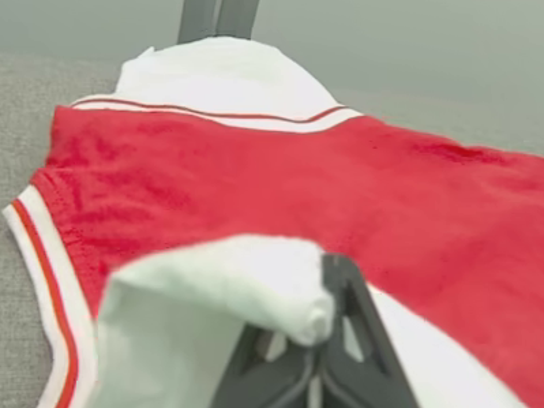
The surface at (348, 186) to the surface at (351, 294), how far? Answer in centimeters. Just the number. 21.2
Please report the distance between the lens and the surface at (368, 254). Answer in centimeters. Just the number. 27.0
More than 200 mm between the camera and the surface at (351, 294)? no
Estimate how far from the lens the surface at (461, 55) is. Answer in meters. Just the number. 0.803
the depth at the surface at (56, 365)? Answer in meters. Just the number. 0.207
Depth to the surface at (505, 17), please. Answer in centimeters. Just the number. 78.6
